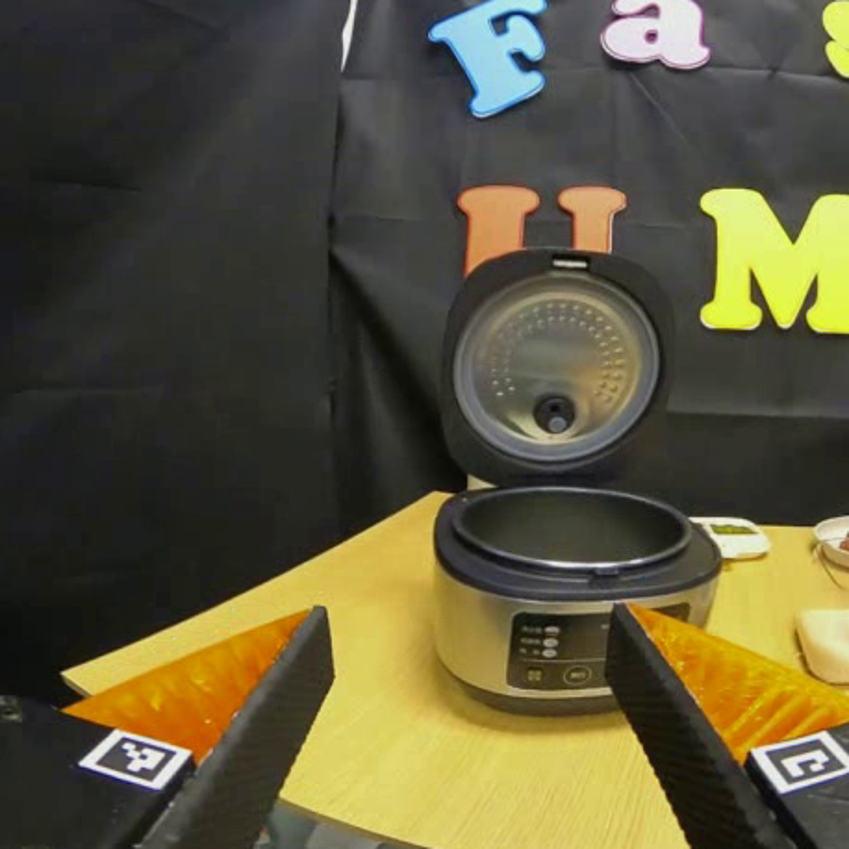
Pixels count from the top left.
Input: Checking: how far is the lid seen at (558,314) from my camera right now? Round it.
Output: Roughly 20 inches.
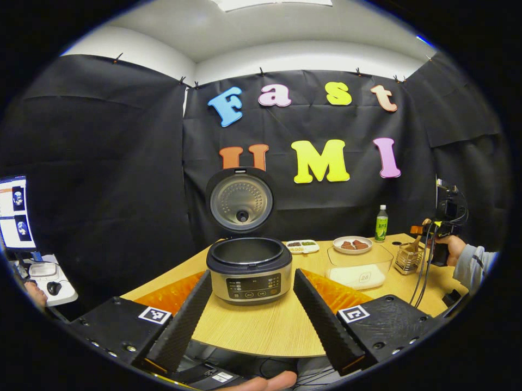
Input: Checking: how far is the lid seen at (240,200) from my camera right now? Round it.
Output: Roughly 20 inches.
